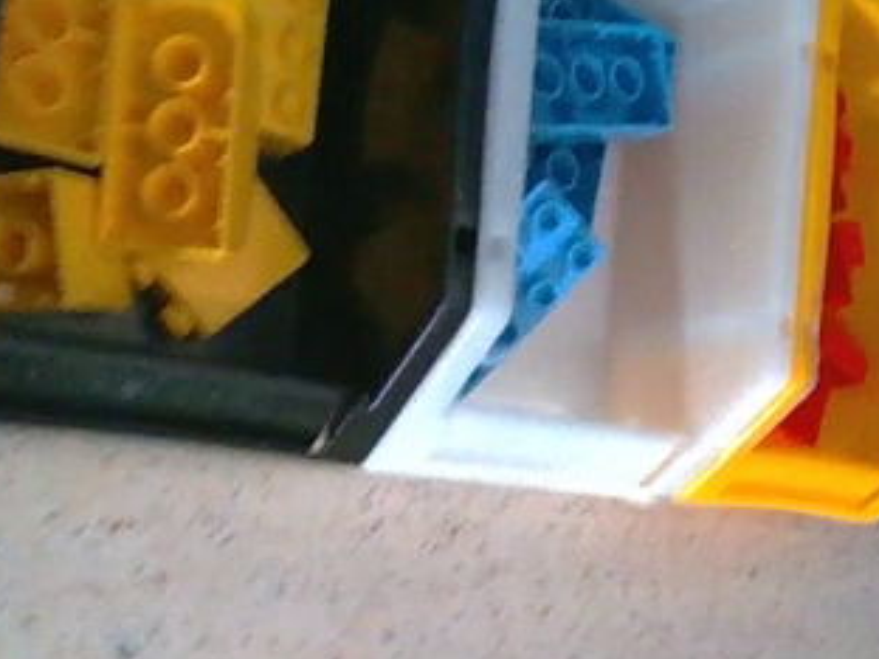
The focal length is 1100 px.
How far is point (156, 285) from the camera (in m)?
0.29
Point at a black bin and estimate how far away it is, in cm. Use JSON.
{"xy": [100, 375], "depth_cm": 25.4}
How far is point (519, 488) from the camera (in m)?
0.38
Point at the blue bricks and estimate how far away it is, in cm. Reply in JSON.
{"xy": [601, 71], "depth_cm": 33.5}
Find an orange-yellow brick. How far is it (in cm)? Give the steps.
Pixel: (176, 114)
Edge pixels: (107, 122), (259, 132)
Size in the image = √((259 - 107)² + (132 - 122)²) = 152 px
Physical size ≈ 3.6 cm
Distance from the camera = focal length · physical size / size in the image = 1100 · 3.6 / 152 = 26.1 cm
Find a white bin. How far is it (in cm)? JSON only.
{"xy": [722, 181], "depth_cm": 36.3}
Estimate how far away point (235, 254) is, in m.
0.29
